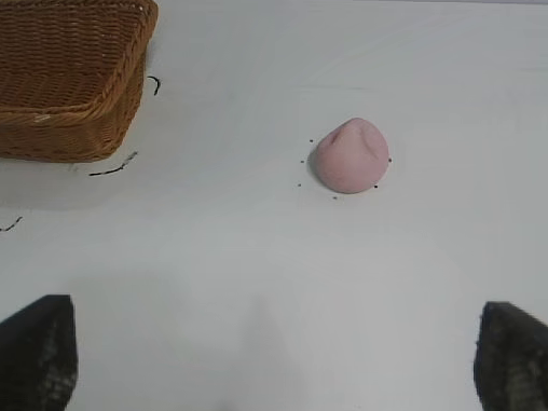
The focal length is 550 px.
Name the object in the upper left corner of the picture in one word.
Basket
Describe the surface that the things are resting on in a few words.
A plain white tabletop
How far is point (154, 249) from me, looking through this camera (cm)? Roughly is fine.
Roughly 45 centimeters from the viewpoint.
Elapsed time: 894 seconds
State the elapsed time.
894 seconds
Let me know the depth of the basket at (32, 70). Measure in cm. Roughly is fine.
About 61 centimeters from the camera.
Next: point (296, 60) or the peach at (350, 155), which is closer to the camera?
The peach at (350, 155), I think.
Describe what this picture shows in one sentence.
A rounded pink object sits on a white surface with a brown wicker basket at the upper left, and dark gripper fingers show at the lower corners.
